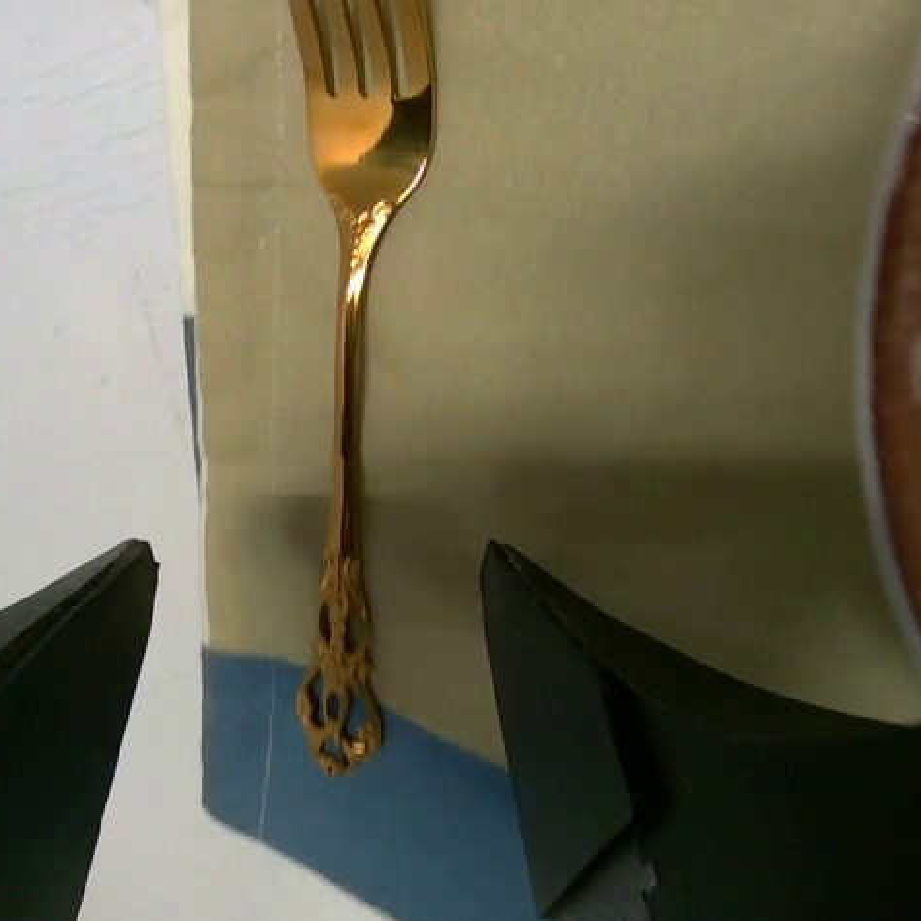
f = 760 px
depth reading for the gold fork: 0.135 metres
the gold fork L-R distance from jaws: right: 0.009 metres
